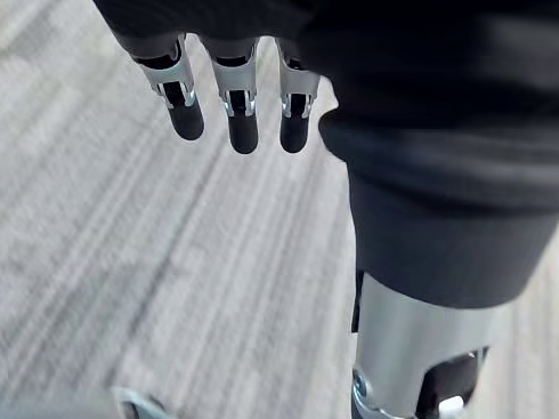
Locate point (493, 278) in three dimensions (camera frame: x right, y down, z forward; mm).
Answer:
(45, 14, 69)

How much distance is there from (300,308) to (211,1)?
1.448 ft

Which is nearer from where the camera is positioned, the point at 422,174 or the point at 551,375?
the point at 422,174

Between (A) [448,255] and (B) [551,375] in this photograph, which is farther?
(B) [551,375]

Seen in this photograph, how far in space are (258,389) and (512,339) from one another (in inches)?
20.76

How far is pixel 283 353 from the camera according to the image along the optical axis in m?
0.447

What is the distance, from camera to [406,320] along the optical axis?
0.263 feet

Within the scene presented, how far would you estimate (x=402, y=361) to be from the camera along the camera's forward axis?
0.088m

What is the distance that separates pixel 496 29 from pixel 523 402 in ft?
2.649

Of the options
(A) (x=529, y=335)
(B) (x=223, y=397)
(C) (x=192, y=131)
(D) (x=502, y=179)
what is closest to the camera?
(D) (x=502, y=179)

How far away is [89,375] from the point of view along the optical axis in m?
0.365

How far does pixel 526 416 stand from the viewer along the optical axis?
24.19 inches

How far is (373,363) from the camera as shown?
9.4cm

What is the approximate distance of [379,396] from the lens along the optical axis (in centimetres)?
9.8

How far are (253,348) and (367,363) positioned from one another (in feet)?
1.198

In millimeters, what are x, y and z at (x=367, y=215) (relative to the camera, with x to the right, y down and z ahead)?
(20, 1, 75)

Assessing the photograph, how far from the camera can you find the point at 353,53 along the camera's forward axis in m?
0.058

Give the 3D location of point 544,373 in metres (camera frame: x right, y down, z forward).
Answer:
(0.534, 0.331, 0.665)

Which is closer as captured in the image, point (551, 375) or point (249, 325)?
point (249, 325)

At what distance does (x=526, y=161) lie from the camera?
0.056 meters

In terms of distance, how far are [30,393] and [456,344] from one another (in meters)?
0.402

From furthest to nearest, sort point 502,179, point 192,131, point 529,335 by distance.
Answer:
point 529,335, point 192,131, point 502,179
